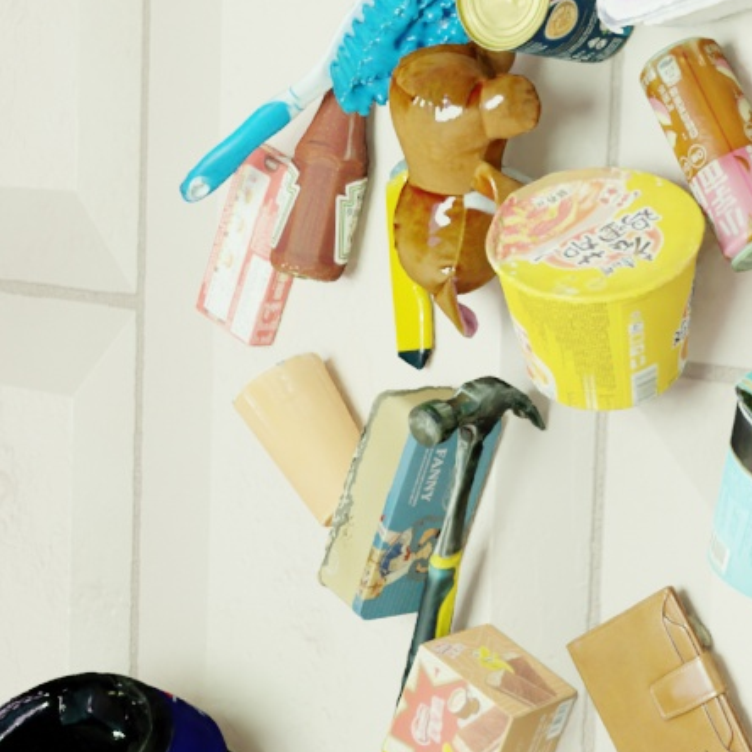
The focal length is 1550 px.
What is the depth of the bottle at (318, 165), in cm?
119.6
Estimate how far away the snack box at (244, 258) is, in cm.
126.9
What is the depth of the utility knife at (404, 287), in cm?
118.3
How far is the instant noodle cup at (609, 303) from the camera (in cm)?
100.2
